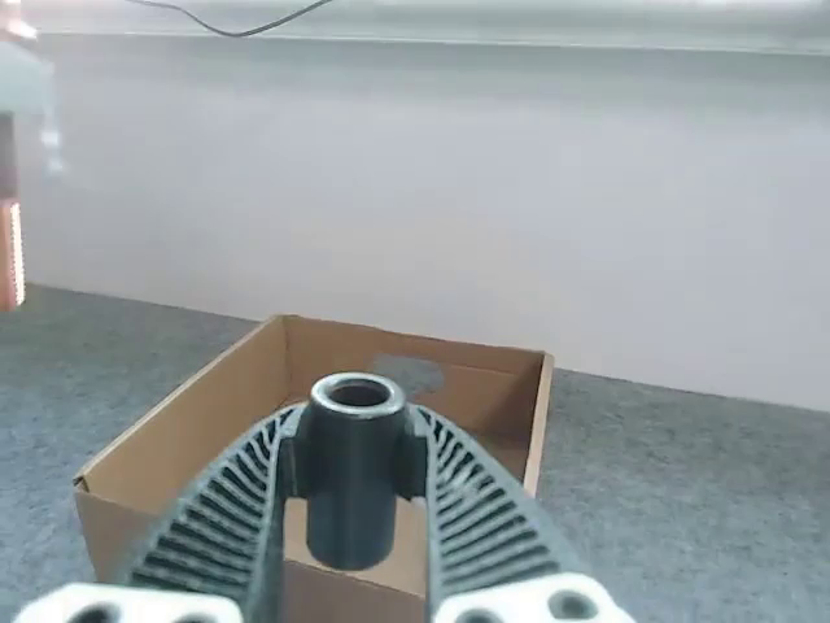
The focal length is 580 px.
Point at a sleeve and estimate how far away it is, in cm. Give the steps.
Position in the image: (352, 493)
Endpoints: (356, 570), (361, 373)
Size in pixels = √((361 - 356)² + (570 - 373)²) = 197 px
Physical size ≈ 4.1 cm
Distance from the camera = focal length · physical size / size in pixels = 580 · 4.1 / 197 = 12.1 cm
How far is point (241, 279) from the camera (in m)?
0.541
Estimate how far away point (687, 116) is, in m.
0.379
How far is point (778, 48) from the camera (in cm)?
32.9
